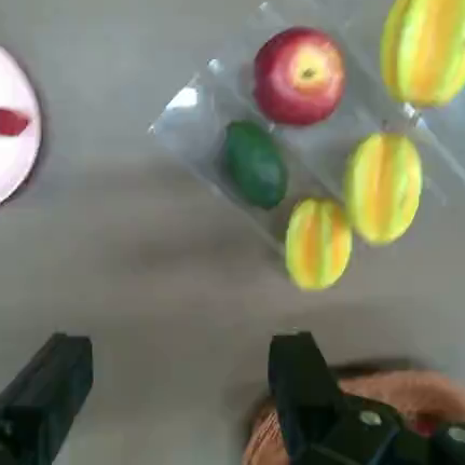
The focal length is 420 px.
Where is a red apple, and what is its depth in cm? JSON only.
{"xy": [299, 65], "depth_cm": 33.1}
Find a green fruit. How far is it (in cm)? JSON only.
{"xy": [254, 165], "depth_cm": 41.9}
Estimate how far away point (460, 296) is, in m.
0.59
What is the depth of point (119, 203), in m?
0.49
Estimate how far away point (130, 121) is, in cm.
47.0
